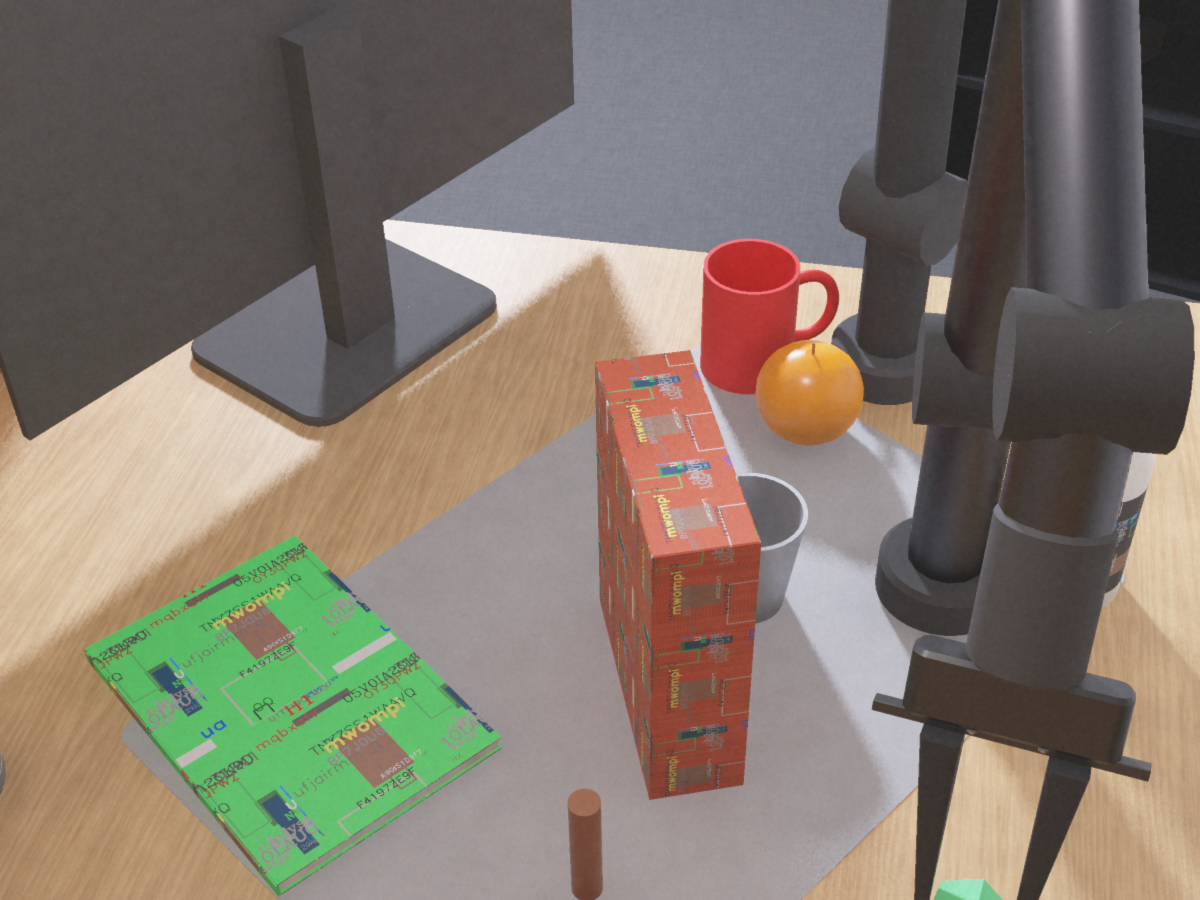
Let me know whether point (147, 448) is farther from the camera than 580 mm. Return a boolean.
True
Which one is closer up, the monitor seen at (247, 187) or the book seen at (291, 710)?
The book.
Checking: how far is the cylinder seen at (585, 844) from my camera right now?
885 mm.
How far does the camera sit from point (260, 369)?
1286 mm.
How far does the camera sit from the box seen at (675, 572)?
846 mm.
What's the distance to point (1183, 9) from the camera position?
2707 mm.
